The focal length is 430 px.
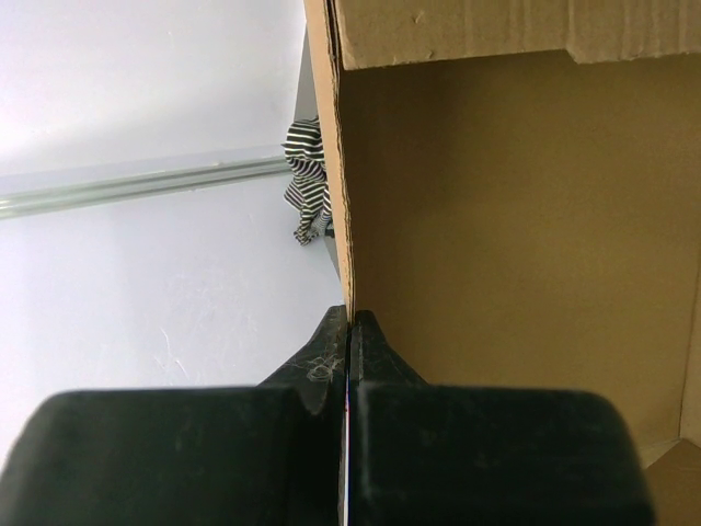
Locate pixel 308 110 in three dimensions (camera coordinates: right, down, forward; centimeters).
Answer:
(-7.0, -25.3, 70.0)

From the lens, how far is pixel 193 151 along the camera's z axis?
31.81 inches

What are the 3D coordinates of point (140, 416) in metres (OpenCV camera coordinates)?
(-0.016, 0.012, 0.033)

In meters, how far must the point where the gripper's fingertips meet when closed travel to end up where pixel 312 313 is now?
0.626

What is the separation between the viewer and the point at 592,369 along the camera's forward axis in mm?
227

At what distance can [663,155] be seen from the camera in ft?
0.660

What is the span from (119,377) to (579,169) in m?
0.685

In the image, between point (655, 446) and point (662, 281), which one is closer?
point (662, 281)

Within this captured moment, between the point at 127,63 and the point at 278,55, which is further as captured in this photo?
the point at 278,55

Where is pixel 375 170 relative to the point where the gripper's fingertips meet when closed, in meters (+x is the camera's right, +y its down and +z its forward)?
(0.012, -0.055, 0.025)

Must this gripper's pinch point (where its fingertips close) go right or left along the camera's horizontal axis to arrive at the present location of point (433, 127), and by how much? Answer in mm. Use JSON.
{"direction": "right", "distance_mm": 36}

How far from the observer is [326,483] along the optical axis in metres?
0.061

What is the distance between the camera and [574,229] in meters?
0.202

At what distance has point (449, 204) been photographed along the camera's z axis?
7.32 inches

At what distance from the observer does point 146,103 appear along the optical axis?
68.2cm

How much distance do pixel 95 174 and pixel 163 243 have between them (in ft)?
0.568

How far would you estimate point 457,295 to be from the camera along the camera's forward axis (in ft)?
0.643

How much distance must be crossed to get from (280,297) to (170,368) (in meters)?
0.214

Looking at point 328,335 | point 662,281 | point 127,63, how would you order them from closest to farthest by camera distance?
1. point 328,335
2. point 662,281
3. point 127,63

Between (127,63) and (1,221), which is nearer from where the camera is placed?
(127,63)

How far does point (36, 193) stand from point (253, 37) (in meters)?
0.460

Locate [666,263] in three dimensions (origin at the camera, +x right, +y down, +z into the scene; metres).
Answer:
(0.162, -0.001, 0.217)

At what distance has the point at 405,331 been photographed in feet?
0.638

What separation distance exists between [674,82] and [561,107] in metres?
0.057

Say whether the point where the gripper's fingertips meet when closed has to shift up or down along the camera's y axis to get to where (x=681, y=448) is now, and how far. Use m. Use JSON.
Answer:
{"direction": "down", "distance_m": 0.088}

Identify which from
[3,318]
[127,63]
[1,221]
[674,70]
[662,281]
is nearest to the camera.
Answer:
[674,70]

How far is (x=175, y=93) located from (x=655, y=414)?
73.0 cm
